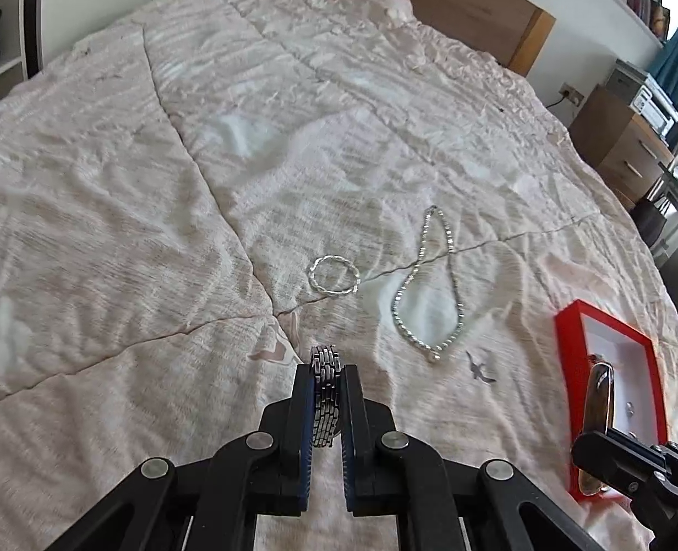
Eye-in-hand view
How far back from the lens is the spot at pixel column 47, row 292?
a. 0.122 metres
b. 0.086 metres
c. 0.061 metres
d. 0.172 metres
d
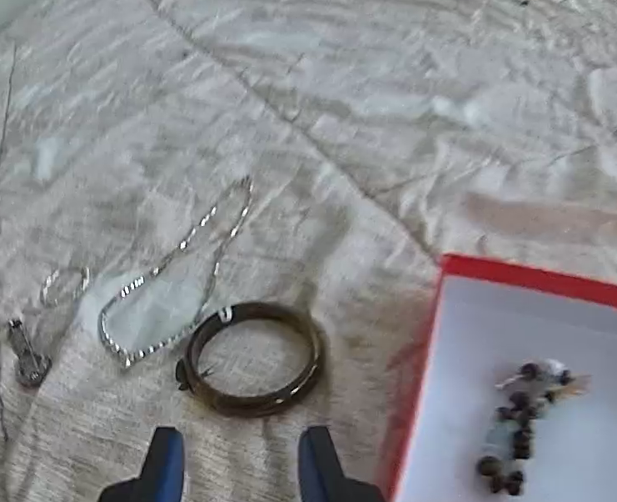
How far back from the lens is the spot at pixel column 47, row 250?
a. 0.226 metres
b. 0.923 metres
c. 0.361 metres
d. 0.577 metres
c
